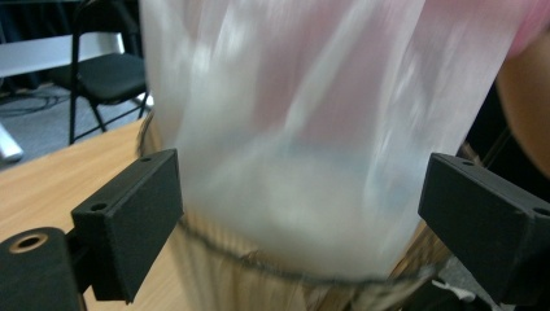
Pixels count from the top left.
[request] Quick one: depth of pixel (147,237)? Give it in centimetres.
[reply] approx. 7.6 centimetres
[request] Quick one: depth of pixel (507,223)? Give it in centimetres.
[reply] approx. 6.4 centimetres
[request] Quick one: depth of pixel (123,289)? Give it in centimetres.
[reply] approx. 6.6 centimetres
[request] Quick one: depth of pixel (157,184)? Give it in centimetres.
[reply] approx. 8.3 centimetres
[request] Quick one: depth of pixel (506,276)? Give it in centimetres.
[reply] approx. 6.4 centimetres
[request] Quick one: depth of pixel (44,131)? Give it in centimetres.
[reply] approx. 151.2 centimetres
